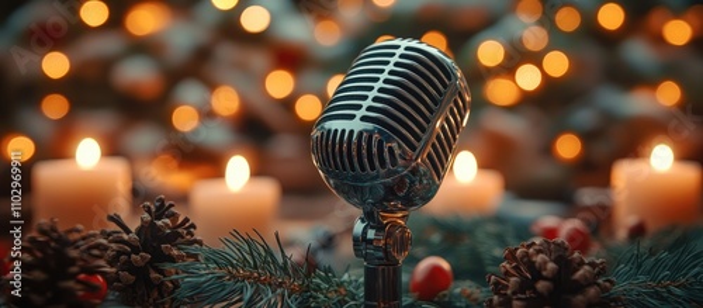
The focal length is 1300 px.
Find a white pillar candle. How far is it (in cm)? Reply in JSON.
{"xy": [82, 187], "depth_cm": 110.2}
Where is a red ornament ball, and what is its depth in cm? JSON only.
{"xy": [430, 277], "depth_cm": 76.8}
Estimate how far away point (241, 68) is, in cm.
152.3
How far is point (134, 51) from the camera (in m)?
1.46
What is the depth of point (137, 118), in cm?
149.3
